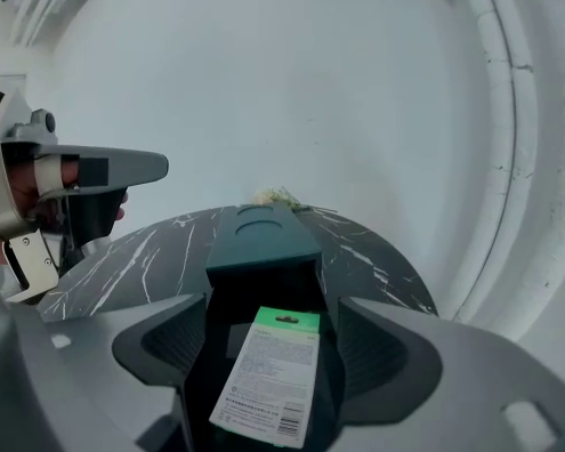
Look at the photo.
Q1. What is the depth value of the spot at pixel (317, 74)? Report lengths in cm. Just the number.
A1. 42.5

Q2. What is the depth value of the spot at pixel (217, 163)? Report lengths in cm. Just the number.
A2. 60.2

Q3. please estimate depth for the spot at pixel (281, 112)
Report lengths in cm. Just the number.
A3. 49.5

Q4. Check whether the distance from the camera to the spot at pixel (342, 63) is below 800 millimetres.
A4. yes

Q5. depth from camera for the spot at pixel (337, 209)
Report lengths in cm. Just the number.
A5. 60.3

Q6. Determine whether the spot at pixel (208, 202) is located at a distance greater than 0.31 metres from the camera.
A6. yes

